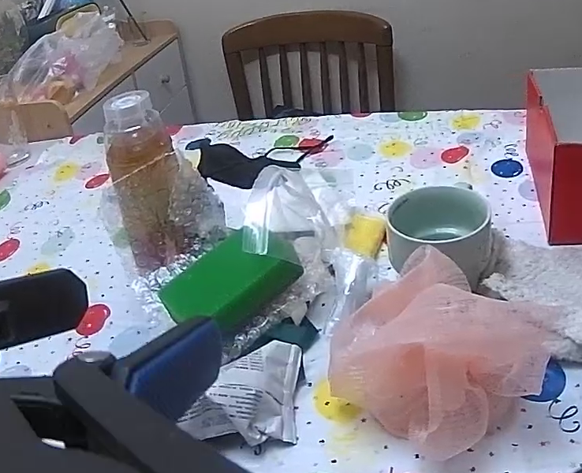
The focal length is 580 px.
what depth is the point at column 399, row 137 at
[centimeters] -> 77.8
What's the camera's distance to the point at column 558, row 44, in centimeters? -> 135.1
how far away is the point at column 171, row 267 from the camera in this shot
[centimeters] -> 53.5
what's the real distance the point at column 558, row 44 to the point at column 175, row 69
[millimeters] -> 1010
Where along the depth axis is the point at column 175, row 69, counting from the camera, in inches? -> 58.6
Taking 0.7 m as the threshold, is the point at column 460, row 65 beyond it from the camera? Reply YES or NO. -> YES
